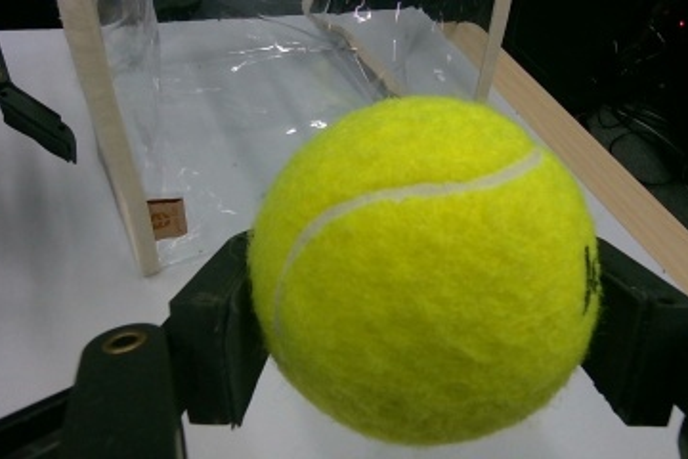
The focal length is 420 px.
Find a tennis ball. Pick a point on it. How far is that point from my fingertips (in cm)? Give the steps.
Where the fingertips would meet: at (410, 253), depth ≈ 11.2 cm
Tennis ball: at (425, 253), depth ≈ 5.7 cm
Forward = object depth - fingertip depth = 5.7 - 11.2 = -5.5 cm
Right of the fingertips ≈ -0.2 cm
Down from the fingertips ≈ -0.3 cm
Straight-line distance = sqrt(forward^2 + right^2 + down^2) = sqrt((-5.5)^2 + (-0.2)^2 + (-0.3)^2) = 5.5 cm
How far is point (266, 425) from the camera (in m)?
0.22
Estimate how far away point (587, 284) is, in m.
0.07
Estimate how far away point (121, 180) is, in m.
0.19
